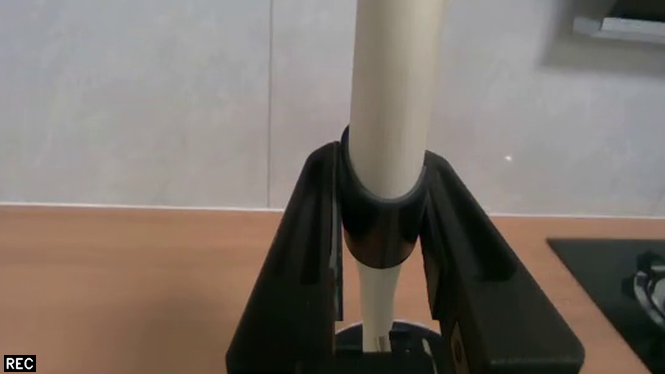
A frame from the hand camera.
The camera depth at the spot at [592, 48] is 25.9 inches.
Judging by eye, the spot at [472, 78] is 26.4 inches from the camera.
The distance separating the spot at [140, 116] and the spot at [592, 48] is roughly 29.4 inches.
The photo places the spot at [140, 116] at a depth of 26.2 inches.
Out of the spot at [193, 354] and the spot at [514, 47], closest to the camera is the spot at [193, 354].
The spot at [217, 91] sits 25.6 inches from the camera.
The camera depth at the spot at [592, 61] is 26.4 inches.
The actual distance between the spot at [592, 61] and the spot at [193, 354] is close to 29.4 inches.
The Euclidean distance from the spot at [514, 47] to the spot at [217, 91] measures 18.9 inches.
